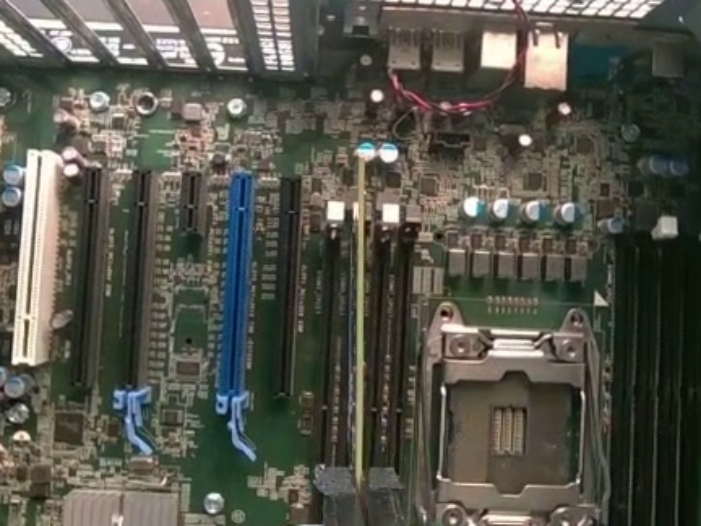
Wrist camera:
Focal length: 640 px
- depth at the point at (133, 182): 10.3 inches
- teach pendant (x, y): No teach pendant in view
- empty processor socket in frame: YES
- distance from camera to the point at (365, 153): 10.5 inches
